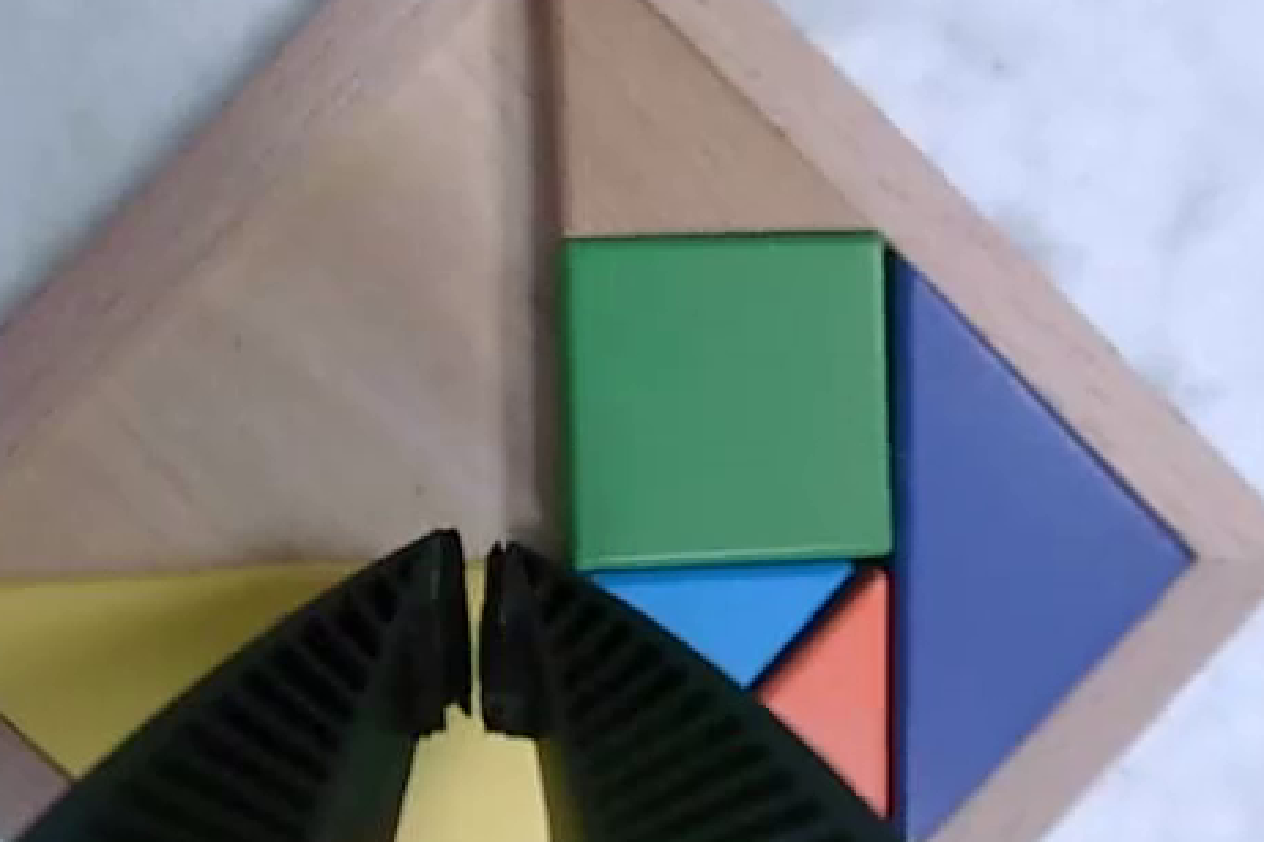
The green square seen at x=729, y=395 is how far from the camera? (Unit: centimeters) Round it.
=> Its depth is about 13 cm.
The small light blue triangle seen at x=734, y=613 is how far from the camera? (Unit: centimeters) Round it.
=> Its depth is about 13 cm.
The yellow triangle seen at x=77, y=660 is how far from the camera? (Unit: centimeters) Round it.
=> Its depth is about 13 cm.
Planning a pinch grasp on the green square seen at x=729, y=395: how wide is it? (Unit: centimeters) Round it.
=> 3 cm, roughly.
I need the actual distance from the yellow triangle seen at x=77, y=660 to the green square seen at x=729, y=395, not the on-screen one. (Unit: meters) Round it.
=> Somewhere around 0.08 m.
